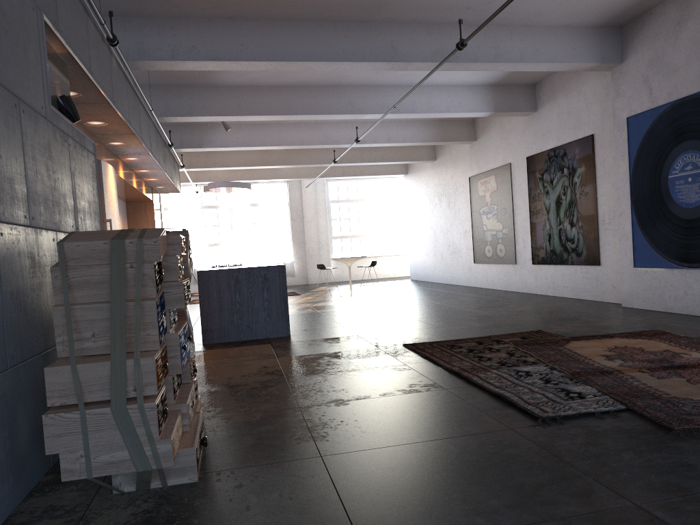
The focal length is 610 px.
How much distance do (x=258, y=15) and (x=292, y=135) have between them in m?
6.03

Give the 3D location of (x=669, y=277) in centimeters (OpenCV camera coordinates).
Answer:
(385, 2, 793)

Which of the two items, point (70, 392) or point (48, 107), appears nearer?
point (70, 392)

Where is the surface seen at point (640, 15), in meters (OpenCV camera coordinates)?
(3.53, -3.48, 8.09)

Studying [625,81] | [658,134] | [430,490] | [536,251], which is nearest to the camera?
[430,490]

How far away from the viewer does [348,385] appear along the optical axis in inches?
192

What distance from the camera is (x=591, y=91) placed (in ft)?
31.7

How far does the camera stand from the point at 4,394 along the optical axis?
109 inches

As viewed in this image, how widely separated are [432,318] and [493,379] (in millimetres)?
4417

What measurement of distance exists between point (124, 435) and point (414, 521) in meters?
1.32

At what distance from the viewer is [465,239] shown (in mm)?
15313

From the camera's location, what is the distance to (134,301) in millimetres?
2950

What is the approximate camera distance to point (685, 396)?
3.78 metres

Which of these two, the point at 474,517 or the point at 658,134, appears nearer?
the point at 474,517

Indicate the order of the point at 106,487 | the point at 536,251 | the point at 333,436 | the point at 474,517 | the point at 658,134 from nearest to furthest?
the point at 474,517, the point at 106,487, the point at 333,436, the point at 658,134, the point at 536,251

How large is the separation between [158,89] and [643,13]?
7.32 metres

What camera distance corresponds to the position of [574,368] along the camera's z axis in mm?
4756

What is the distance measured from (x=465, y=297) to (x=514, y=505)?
992cm

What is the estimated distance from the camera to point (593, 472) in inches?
109

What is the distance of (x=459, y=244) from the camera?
15791 mm

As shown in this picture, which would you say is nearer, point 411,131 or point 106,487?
point 106,487

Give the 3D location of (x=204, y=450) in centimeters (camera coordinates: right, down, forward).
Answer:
(-98, 100, 347)

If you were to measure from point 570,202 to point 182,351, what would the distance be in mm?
8495
